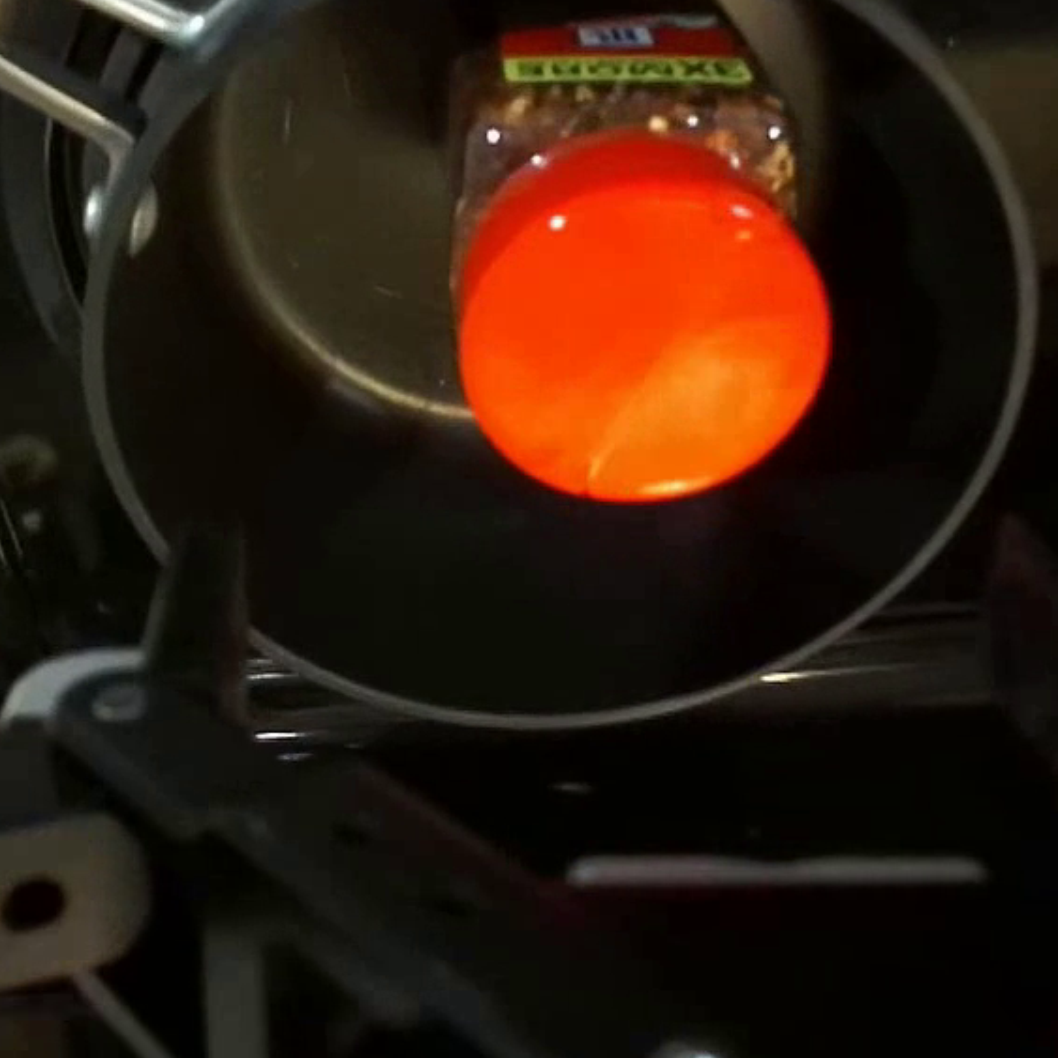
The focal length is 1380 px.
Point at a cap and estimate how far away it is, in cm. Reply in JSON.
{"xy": [637, 277], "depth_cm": 19.8}
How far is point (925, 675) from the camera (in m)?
0.454
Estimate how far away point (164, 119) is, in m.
0.231
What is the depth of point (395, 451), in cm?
38.3
